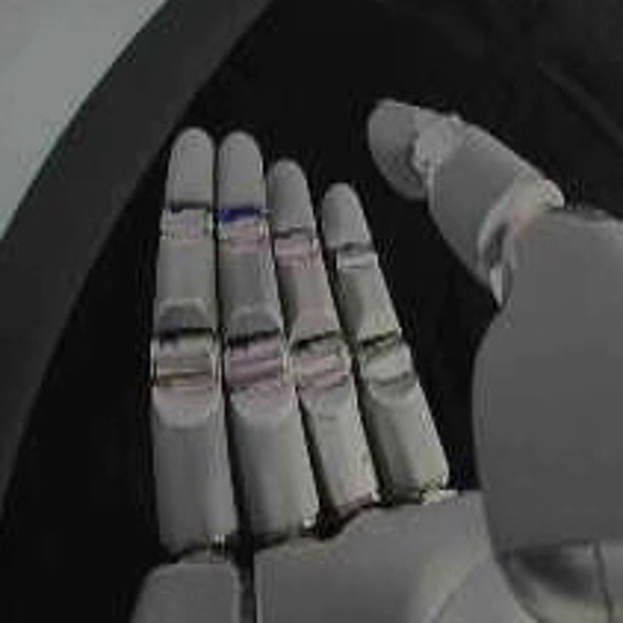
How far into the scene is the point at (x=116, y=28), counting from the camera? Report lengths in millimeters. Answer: 181 millimeters.
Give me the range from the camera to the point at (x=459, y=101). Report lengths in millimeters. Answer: 774 millimeters.
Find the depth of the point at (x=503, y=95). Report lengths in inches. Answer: 31.8 inches.
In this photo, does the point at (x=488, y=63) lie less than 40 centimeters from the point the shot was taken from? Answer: Nope.
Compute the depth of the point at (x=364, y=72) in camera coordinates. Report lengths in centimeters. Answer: 72.2 centimeters.
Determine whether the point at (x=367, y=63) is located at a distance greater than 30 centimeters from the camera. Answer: Yep.
